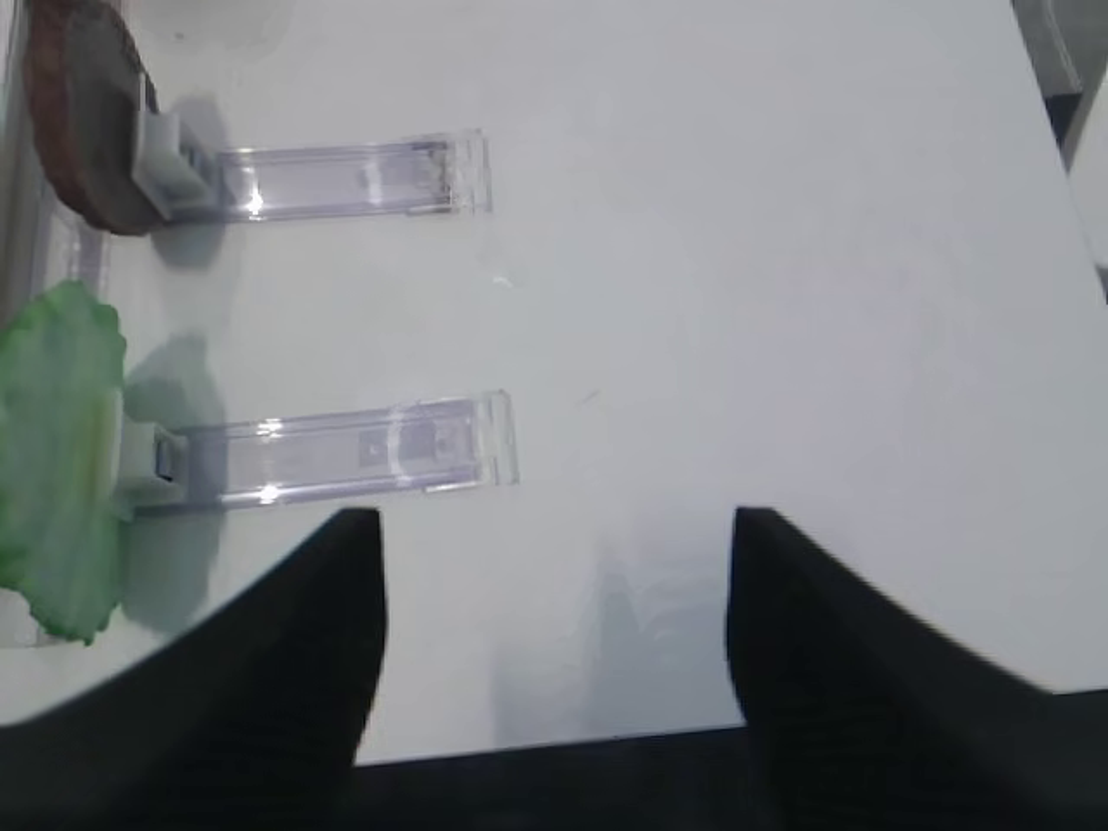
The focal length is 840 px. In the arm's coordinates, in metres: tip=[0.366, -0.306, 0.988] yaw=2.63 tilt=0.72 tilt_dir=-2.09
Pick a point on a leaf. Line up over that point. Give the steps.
Leaf: pixel (63, 347)
Where the gripper would land: (545, 639)
Offset right in the image ≈ -0.155 m
Offset up in the image ≈ 0.085 m
Image right, in the arm's axes = (cos(yaw), sin(yaw)) = (cos(2.63), sin(2.63)) = (-0.872, 0.490)
Image up, in the arm's axes = (-sin(yaw), cos(yaw)) = (-0.490, -0.872)
Move = offset right × image right + offset up × image up = -0.155 × (-0.872, 0.490) + 0.085 × (-0.490, -0.872) = (0.094, -0.150) m
Goal = tip + move = (0.366, -0.306) + (0.094, -0.150) = (0.460, -0.456) m
Distance to move = √(0.094² + (-0.150)²) = 0.177 m
Lined up to begin with (within 0.02 m)? 0.177 ≥ 0.02, so no
